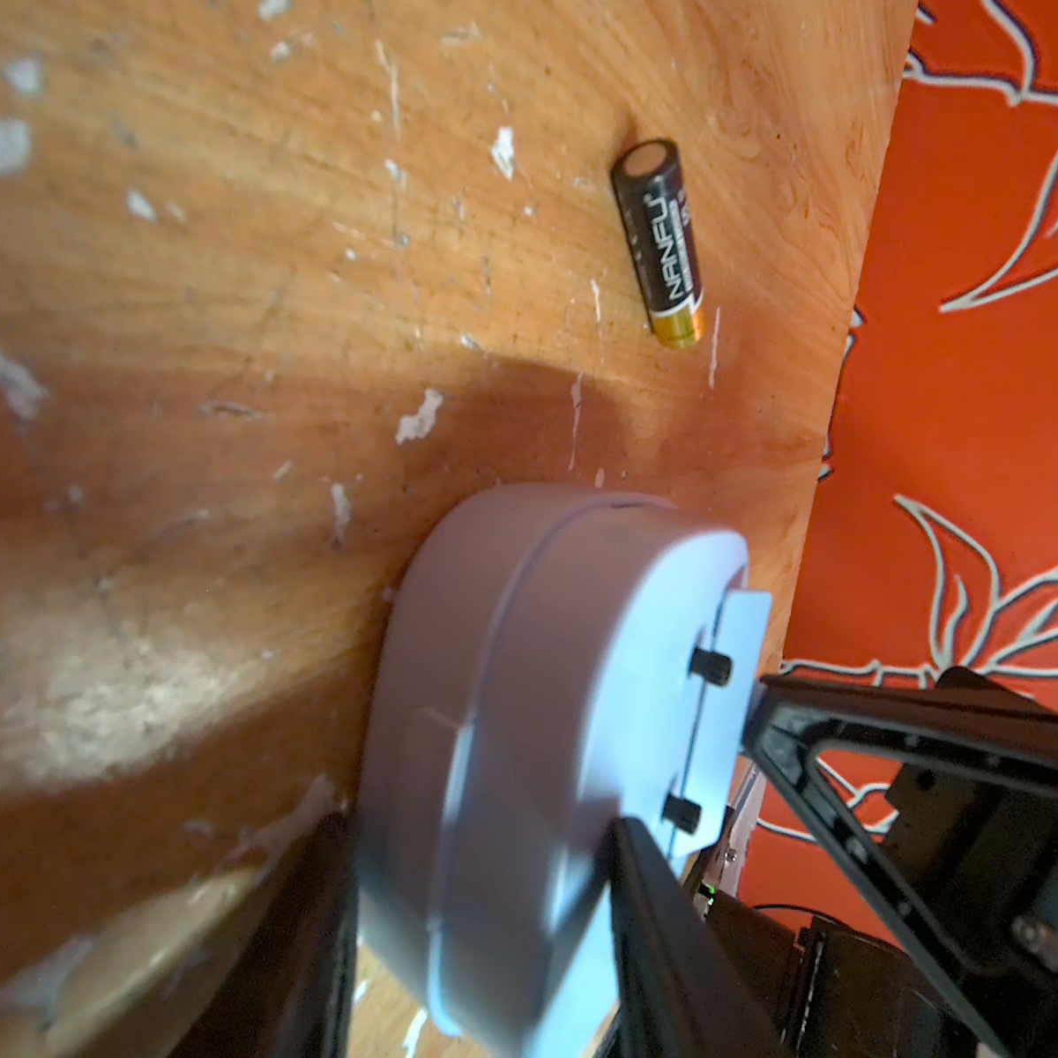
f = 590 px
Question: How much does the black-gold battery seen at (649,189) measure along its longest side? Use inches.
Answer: 1.9 inches

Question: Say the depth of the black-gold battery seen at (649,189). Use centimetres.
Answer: 12.5 centimetres

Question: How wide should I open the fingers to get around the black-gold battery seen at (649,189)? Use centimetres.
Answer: 1.4 centimetres

